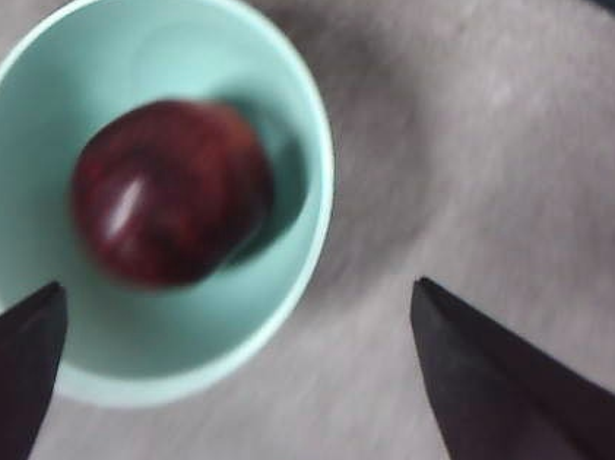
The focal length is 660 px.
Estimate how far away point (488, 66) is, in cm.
21.8
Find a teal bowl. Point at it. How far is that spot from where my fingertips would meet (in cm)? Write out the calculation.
Where the fingertips would meet: pixel (243, 302), depth: about 12.3 cm
Teal bowl: pixel (130, 44), depth: about 21.3 cm
Forward = object depth - fingertip depth = 21.3 - 12.3 = 9.0 cm
Right of the fingertips: about -3.6 cm
Down from the fingertips: about -6.2 cm
Distance = sqrt(forward^2 + right^2 + down^2) = sqrt(9.0^2 + (-3.6)^2 + (-6.2)^2) = 11.5 cm
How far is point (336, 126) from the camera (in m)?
0.23
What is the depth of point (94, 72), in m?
0.22
